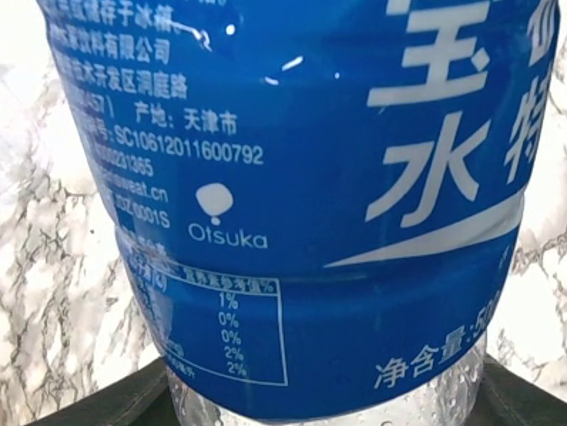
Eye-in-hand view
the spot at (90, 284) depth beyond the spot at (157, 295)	269 mm.
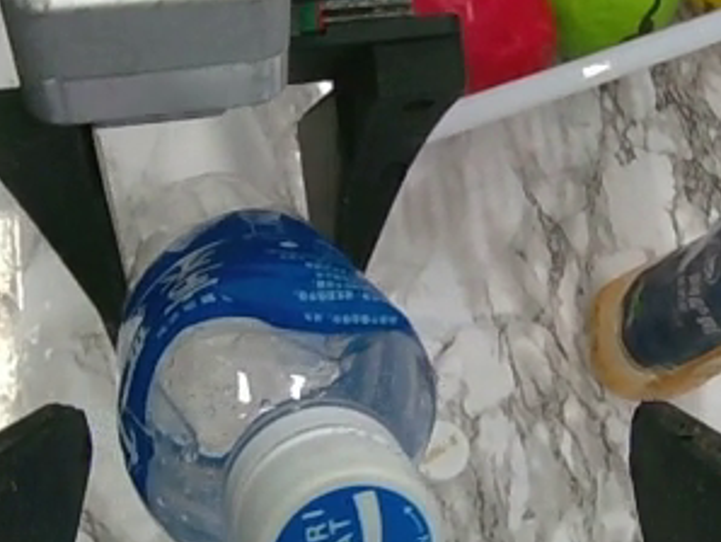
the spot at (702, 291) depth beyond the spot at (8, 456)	241 mm.
